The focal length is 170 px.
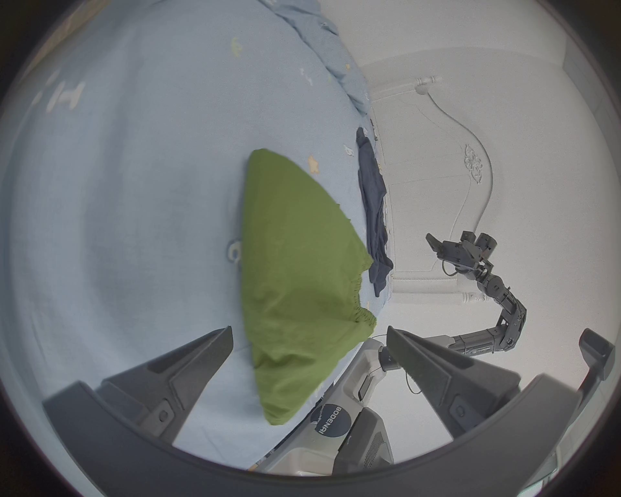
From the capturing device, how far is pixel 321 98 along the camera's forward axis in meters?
0.33

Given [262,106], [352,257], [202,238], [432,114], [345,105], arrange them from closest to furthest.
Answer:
[202,238]
[262,106]
[352,257]
[345,105]
[432,114]

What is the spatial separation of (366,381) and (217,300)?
490 millimetres

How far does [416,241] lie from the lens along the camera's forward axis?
2.641 ft

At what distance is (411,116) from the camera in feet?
2.54

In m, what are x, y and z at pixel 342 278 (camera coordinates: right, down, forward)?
(0.048, 0.044, 0.246)

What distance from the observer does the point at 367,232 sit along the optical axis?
1.741 feet

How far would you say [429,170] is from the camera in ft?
2.46

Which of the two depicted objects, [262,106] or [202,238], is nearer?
[202,238]

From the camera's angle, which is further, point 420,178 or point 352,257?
point 420,178

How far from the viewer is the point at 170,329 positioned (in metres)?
0.09

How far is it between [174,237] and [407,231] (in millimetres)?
970

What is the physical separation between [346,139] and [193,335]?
552 millimetres

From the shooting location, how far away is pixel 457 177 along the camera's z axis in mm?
664

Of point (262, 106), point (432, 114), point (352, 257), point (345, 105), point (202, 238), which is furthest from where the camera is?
point (432, 114)

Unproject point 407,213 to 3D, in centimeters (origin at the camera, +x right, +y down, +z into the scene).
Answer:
(53.3, -19.3, 83.2)

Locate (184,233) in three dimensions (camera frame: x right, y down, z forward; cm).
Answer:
(-9.5, -1.2, 10.8)

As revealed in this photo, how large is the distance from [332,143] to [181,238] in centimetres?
37.7

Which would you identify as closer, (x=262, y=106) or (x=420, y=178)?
(x=262, y=106)

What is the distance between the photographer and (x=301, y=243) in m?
0.16

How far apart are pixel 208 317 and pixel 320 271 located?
120 mm

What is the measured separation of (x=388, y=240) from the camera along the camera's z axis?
88.0 cm

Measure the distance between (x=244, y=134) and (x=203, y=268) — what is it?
0.15 m
